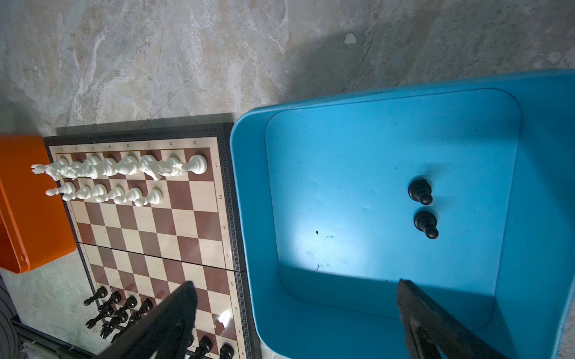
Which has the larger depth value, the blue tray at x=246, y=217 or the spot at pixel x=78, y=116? the spot at pixel x=78, y=116
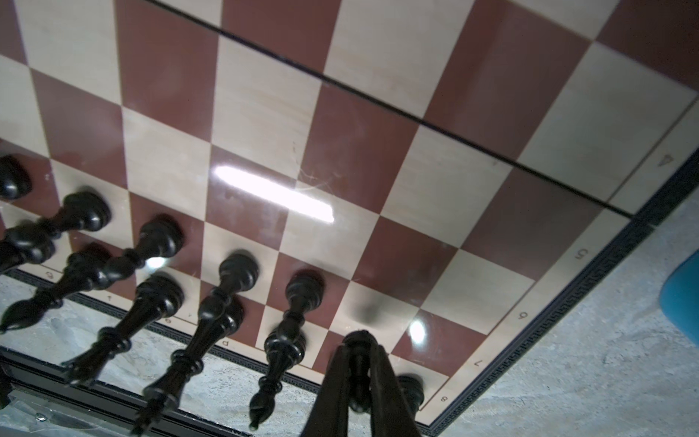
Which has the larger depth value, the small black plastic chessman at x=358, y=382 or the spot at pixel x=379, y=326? the spot at pixel x=379, y=326
